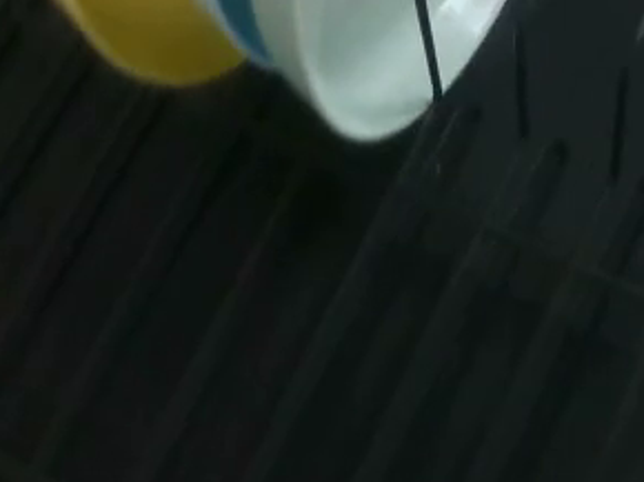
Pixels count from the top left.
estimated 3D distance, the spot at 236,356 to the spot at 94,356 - 5 cm
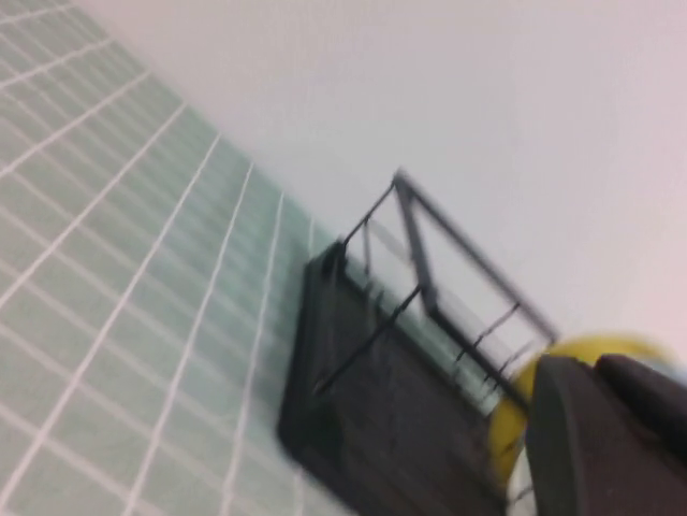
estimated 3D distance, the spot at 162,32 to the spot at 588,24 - 43 cm
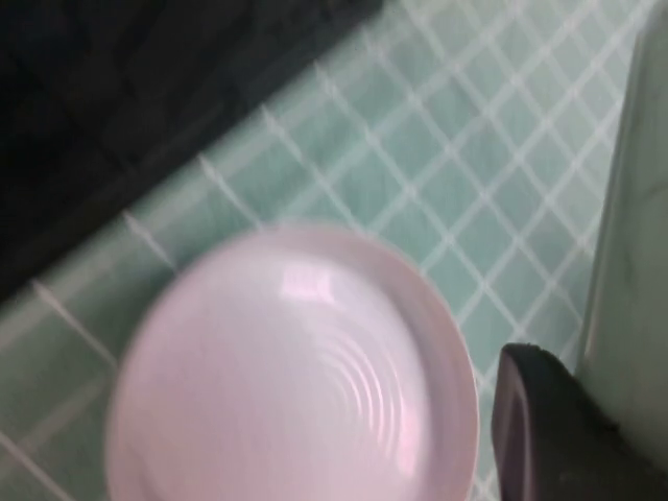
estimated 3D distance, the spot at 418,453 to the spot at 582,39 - 34 cm
